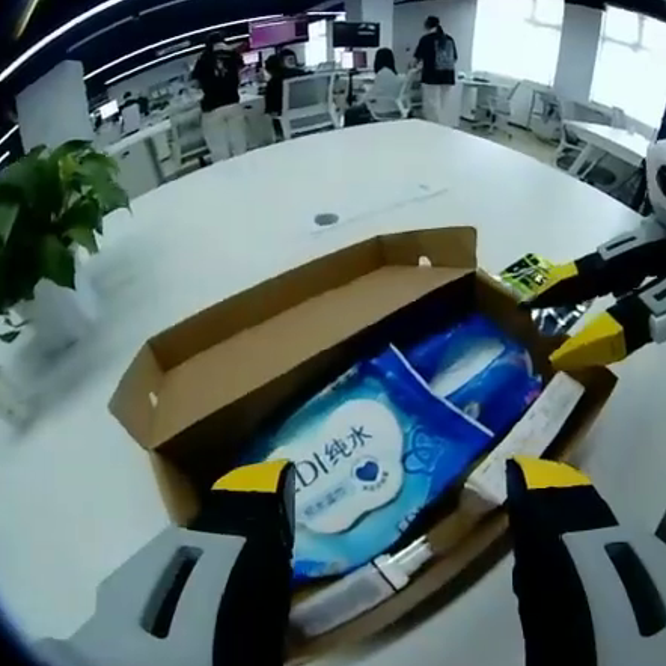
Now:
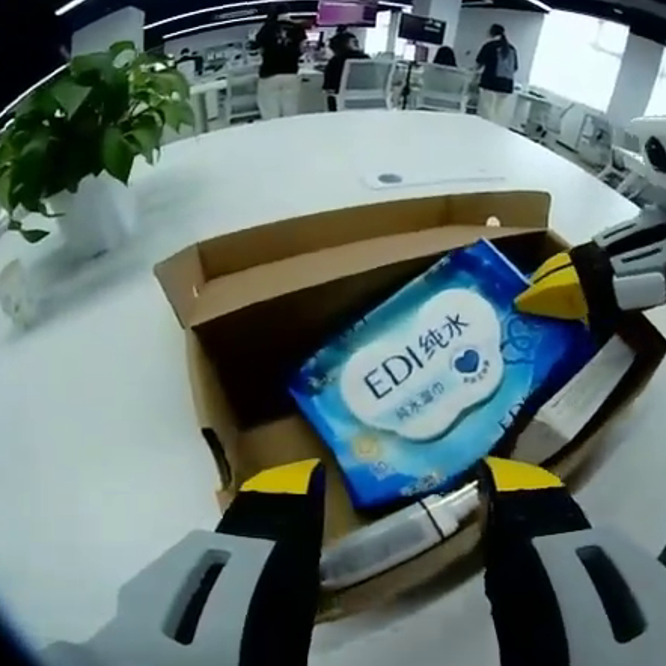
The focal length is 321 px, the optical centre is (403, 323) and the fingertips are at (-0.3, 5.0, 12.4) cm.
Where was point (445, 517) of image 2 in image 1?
[395, 573]
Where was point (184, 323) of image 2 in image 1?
[145, 445]
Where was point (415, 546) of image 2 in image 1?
[374, 598]
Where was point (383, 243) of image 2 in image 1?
[317, 308]
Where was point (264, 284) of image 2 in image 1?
[211, 381]
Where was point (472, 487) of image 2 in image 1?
[418, 543]
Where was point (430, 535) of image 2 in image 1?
[384, 589]
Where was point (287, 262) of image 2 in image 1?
[234, 342]
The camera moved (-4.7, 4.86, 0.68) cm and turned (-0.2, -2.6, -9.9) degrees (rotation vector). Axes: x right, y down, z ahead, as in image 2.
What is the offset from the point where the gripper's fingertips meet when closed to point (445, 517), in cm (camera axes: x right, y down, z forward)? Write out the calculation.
Same point in image 1: (395, 573)
Lens distortion: too large to triangulate
Depth by eye ≈ 15.5 cm
Right of the camera ≈ 2.3 cm
Down from the camera ≈ 10.9 cm
Offset = (right, down, depth) − fingertips = (2.3, 10.9, 15.5) − (-0.3, 5.0, 12.4) = (2.6, 5.9, 3.1) cm
Between the fingers? no
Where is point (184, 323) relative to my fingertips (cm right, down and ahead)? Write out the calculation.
Same point in image 1: (145, 445)
Lens distortion: too large to triangulate
Depth by eye ≈ 14.4 cm
Right of the camera ≈ -11.9 cm
Down from the camera ≈ 0.0 cm
Offset = (right, down, depth) − fingertips = (-11.9, 0.0, 14.4) − (-0.3, 5.0, 12.4) = (-11.6, -5.0, 2.0) cm
Between the fingers? no
